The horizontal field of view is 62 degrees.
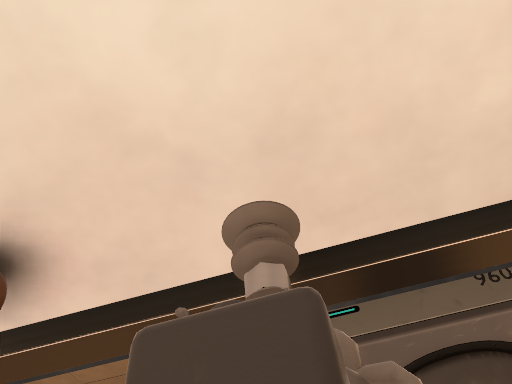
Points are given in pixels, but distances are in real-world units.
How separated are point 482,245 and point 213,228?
7.76 inches

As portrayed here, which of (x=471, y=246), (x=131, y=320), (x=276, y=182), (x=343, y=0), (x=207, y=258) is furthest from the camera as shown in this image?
(x=131, y=320)

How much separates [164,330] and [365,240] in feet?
0.93

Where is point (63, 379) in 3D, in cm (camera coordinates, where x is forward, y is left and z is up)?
(208.2, 93.9, -91.4)

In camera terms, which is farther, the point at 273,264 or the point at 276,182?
the point at 276,182

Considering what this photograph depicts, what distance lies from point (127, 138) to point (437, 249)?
22.8cm

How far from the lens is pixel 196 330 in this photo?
6.5 cm

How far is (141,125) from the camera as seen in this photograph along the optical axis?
0.22 m

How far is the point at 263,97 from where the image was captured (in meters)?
0.21

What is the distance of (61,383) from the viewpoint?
2105 mm

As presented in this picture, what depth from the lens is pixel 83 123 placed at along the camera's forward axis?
21.3cm

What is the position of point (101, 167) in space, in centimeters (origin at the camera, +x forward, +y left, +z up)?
(23.0, 8.3, 1.3)

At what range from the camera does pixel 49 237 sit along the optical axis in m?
0.26

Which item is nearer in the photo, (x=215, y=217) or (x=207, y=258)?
(x=215, y=217)

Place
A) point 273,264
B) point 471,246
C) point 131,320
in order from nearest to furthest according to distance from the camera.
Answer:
1. point 273,264
2. point 471,246
3. point 131,320

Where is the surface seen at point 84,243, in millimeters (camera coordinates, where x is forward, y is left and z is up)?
(265, 106, -32)

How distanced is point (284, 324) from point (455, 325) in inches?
16.06

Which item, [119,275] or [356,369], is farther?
[119,275]

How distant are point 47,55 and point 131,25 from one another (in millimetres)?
41

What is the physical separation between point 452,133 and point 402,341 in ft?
0.85

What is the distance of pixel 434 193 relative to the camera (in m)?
0.26

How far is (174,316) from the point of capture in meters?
0.34

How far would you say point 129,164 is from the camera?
0.23 metres
